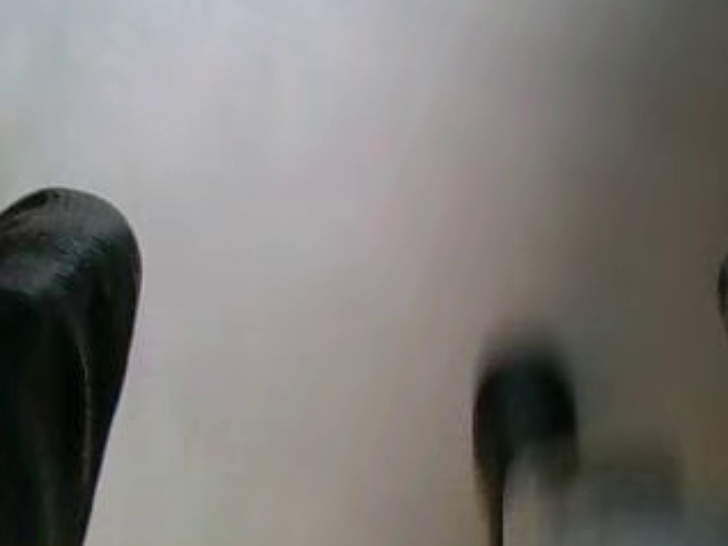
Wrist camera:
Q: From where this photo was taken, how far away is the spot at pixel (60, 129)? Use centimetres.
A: Roughly 67.2 cm.
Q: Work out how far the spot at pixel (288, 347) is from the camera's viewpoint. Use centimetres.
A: Estimated at 66.2 cm.
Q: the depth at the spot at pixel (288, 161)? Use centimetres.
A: The depth is 66.3 cm.
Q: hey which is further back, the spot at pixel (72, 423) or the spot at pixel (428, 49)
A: The spot at pixel (428, 49) is further away.
